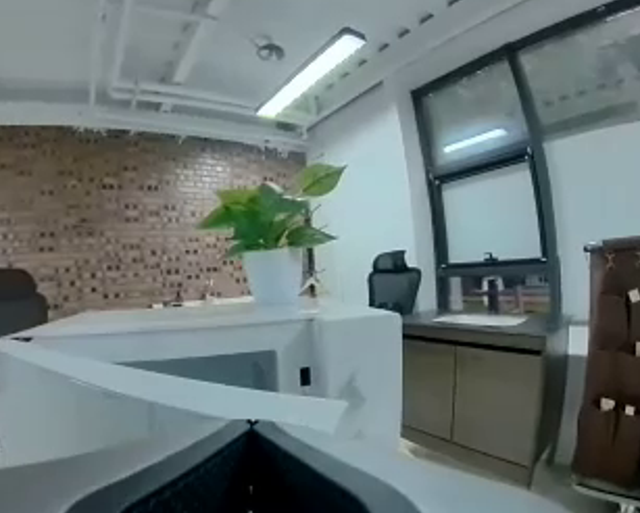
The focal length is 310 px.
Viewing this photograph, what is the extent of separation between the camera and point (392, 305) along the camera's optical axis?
2.474 m

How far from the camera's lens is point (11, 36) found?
136.8 cm

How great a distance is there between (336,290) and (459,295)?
121.5 centimetres

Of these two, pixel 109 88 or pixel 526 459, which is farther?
pixel 109 88

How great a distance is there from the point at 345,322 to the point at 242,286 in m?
2.880

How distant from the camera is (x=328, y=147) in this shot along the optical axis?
3386mm

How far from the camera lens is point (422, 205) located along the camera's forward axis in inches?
106.72

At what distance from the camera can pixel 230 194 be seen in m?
0.483

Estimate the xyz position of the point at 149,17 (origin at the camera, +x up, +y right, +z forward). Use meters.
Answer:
(1.743, -1.129, 1.754)

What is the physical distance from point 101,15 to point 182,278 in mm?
2145

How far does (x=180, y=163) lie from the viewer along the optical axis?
2789 mm

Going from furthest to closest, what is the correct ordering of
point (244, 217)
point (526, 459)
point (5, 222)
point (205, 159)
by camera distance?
point (205, 159) > point (5, 222) > point (526, 459) > point (244, 217)

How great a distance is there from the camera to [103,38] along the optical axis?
1.761 meters

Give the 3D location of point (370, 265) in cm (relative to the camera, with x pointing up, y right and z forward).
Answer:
(-8.6, 47.1, 299.5)

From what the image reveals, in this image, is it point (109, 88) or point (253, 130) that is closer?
point (109, 88)

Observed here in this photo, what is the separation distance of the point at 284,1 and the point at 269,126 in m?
1.549

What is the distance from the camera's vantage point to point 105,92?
225.5cm

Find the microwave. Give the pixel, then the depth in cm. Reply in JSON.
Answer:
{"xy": [215, 345], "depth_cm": 30.2}
